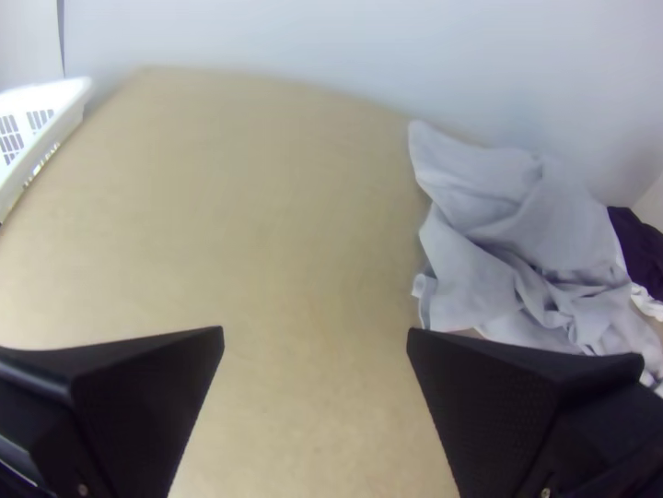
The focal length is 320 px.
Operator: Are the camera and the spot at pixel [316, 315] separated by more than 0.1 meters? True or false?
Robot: True
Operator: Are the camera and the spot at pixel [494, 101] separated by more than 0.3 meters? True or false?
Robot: True
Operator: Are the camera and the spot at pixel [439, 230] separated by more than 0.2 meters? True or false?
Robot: True
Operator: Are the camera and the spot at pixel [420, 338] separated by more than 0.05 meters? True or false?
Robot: True
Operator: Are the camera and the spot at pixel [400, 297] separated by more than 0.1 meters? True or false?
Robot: True
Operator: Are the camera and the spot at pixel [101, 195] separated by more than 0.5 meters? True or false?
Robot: False
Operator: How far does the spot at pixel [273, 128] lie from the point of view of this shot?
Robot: 0.341 meters
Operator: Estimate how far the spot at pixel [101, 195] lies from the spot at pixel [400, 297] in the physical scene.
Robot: 0.272 meters
